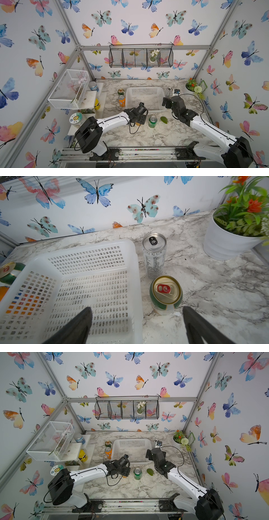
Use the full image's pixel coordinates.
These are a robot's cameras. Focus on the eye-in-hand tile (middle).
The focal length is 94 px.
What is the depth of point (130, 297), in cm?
29.0
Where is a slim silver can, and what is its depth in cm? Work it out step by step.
Pixel: (154, 257)
Endpoints: (143, 257), (165, 255)
Span in the image = sqrt((165 - 143)^2 + (257 - 255)^2) = 22 px
Physical span: about 4.9 cm
Distance = focal length * physical span / span in the image = 94 * 4.9 / 22 = 20.9 cm
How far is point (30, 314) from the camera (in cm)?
26.1
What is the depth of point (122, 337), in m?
0.240
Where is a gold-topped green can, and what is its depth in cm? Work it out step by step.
Pixel: (165, 292)
Endpoints: (150, 297), (182, 292)
Span in the image = sqrt((182 - 150)^2 + (297 - 292)^2) = 32 px
Physical span: about 5.9 cm
Distance = focal length * physical span / span in the image = 94 * 5.9 / 32 = 17.3 cm
